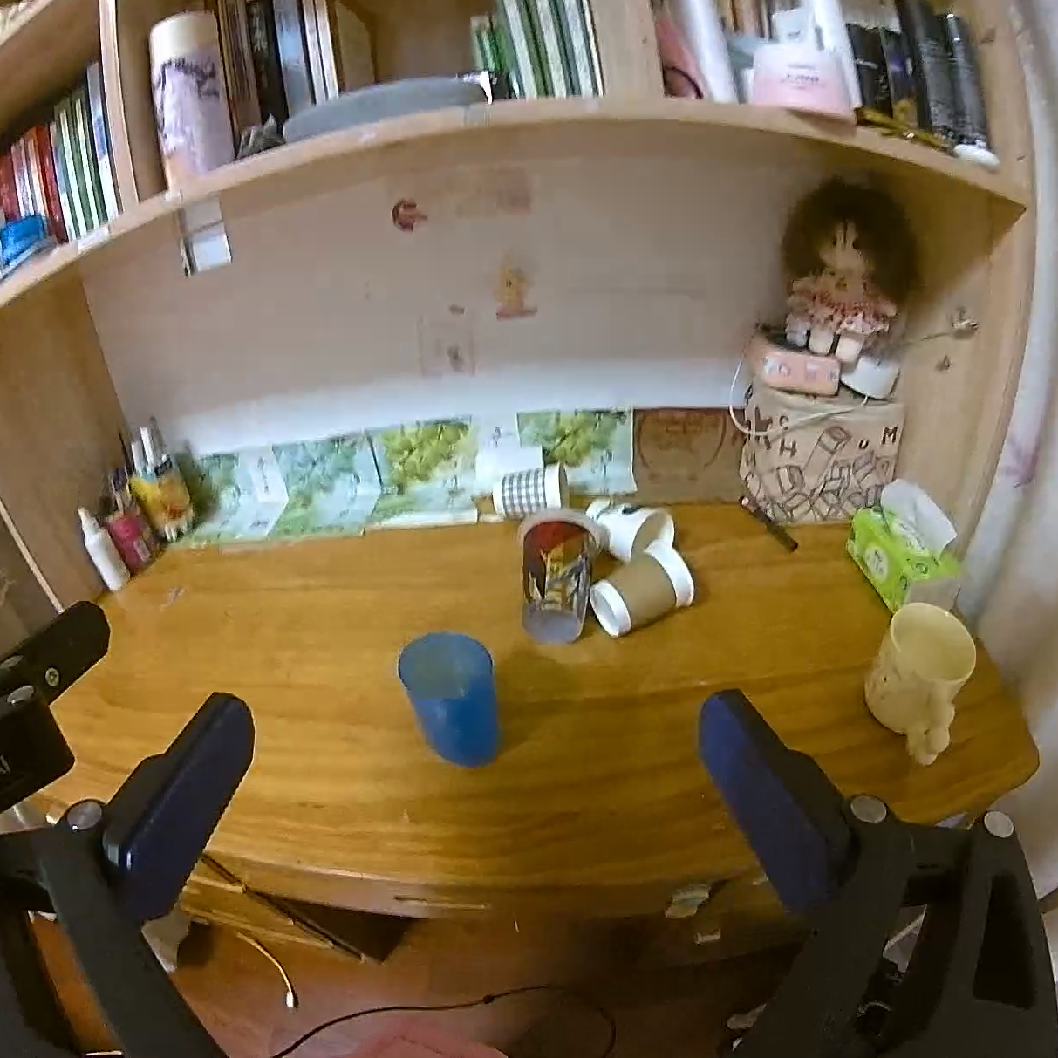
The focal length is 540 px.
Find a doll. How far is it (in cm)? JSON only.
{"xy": [850, 244], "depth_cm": 42.6}
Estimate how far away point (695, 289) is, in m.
0.575
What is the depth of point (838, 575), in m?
0.510
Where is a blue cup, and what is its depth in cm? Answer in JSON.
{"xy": [443, 670], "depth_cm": 36.4}
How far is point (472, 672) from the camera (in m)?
0.360
